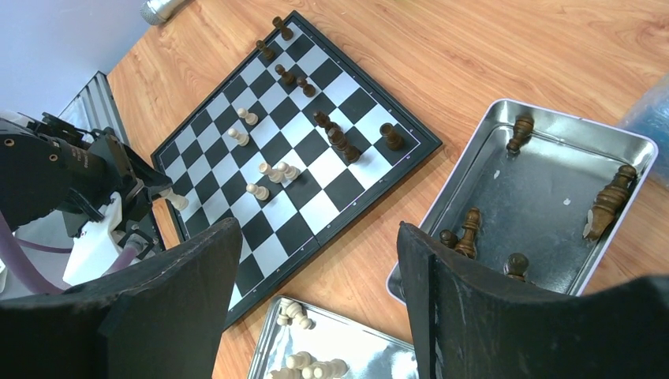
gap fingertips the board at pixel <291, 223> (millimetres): 225
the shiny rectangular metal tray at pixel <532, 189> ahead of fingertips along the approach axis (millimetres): 105
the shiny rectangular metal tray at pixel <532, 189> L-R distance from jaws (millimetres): right by 181
